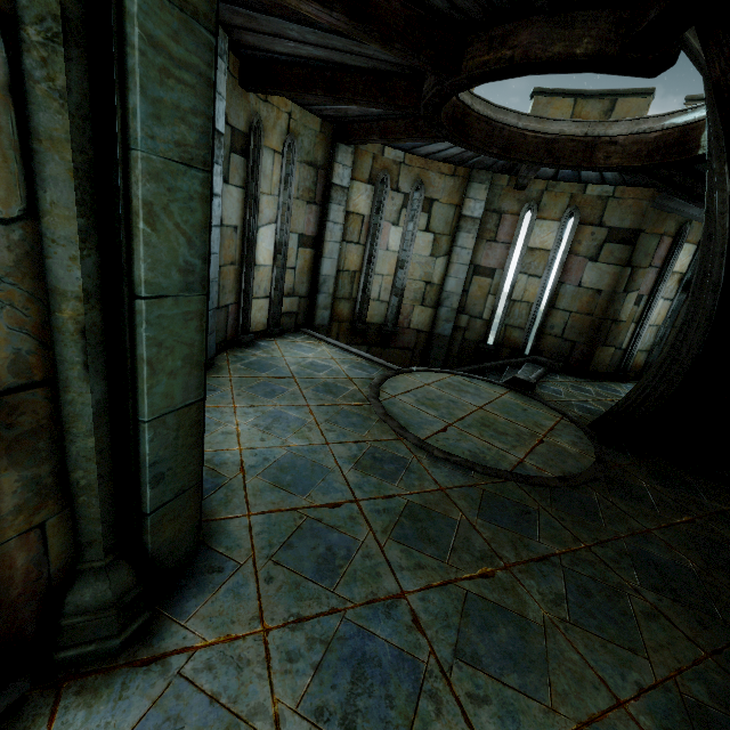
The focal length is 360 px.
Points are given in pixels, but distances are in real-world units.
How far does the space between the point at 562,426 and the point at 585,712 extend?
4320 millimetres

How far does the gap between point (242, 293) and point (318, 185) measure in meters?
2.81

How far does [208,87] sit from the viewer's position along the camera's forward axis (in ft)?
5.28

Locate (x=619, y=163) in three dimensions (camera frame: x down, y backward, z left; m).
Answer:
(-2.97, -5.39, -3.76)

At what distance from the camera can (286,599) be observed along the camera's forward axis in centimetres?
234

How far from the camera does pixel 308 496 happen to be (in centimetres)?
326

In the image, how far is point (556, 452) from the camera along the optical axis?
4.89 metres

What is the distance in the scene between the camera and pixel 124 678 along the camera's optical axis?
1.81 metres

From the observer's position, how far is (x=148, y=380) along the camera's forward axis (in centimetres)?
175

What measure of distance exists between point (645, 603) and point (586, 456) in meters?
2.37

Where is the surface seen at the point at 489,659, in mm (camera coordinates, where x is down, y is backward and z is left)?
(1780, -2203, -754)

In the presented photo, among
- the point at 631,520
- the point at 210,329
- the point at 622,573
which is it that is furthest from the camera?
the point at 210,329

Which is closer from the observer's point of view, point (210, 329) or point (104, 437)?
point (104, 437)

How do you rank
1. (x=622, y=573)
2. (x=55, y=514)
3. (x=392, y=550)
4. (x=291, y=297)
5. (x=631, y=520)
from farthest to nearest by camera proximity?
(x=291, y=297)
(x=631, y=520)
(x=622, y=573)
(x=392, y=550)
(x=55, y=514)

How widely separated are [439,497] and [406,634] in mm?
1440

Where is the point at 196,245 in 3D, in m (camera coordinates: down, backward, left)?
(-0.58, -1.79, 0.82)

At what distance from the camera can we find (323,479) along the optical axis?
3.52 m

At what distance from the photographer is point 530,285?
892 centimetres

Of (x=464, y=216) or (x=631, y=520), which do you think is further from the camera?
(x=464, y=216)

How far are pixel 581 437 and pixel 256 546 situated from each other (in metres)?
4.94

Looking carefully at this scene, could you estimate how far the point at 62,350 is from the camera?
56.8 inches

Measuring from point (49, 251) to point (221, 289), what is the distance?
4614mm

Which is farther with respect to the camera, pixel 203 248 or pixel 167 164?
pixel 203 248
